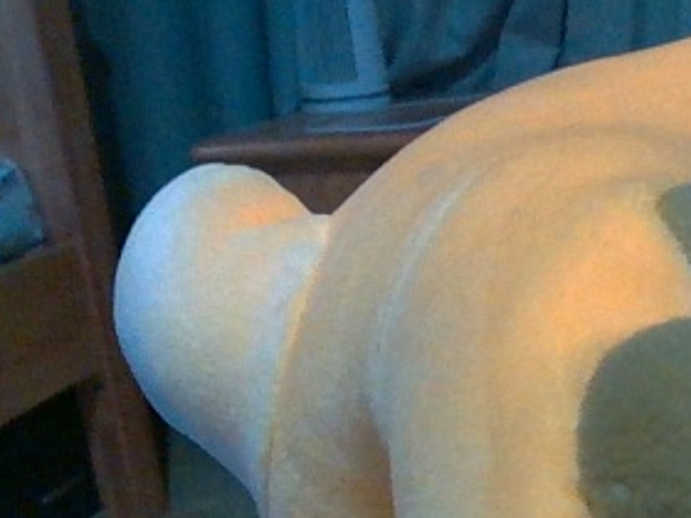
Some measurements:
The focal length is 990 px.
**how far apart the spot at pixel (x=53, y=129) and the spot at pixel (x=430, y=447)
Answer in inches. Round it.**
around 43 in

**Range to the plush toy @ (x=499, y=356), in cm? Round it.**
around 7 cm

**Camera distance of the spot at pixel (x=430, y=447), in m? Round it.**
around 0.07 m

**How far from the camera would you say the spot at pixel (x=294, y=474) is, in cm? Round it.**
around 13 cm

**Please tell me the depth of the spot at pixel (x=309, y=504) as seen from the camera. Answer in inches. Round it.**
around 5 in

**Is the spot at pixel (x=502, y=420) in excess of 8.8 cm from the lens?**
no

